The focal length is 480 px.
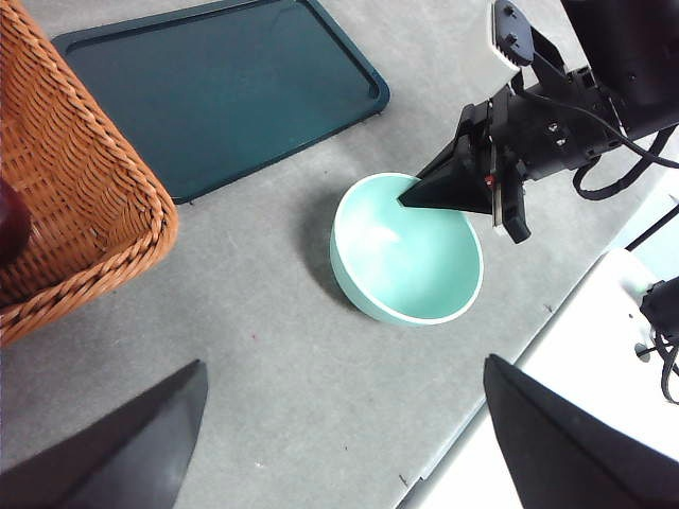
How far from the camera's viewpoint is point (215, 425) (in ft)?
0.98

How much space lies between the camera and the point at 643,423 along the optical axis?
43.3 cm

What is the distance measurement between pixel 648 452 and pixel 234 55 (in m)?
0.44

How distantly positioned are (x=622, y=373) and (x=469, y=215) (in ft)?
0.67

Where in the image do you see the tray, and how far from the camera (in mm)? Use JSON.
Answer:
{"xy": [218, 90], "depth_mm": 406}

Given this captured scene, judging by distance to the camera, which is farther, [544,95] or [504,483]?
[504,483]

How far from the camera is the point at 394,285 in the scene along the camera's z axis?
39.3 cm

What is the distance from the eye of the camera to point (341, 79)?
47.1 centimetres

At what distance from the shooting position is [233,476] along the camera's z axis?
0.29 meters

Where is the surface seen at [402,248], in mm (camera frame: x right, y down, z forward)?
(47, -6, 412)

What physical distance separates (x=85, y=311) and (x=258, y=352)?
0.11 meters

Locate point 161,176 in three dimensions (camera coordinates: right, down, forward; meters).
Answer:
(-0.135, -0.057, 0.353)

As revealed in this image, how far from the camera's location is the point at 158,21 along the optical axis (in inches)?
16.13

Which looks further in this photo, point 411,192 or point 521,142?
point 411,192

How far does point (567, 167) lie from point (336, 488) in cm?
25.7

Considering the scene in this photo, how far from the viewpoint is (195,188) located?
1.175 ft

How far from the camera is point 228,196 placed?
37.0 cm

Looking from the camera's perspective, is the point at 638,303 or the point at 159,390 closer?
the point at 159,390
